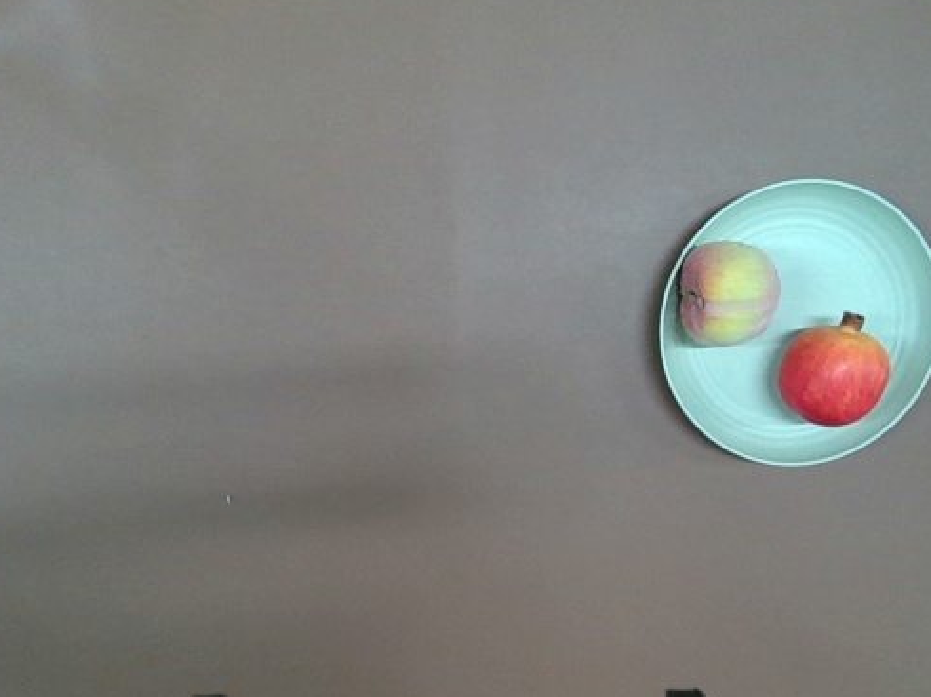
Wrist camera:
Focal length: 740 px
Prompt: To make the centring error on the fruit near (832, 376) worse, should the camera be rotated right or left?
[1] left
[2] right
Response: [1] left

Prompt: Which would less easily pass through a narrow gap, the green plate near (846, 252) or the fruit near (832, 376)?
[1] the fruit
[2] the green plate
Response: [2] the green plate

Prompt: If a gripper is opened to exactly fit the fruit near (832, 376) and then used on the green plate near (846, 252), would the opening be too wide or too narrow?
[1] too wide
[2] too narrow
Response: [2] too narrow

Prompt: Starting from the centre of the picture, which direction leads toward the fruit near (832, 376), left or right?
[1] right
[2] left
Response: [1] right

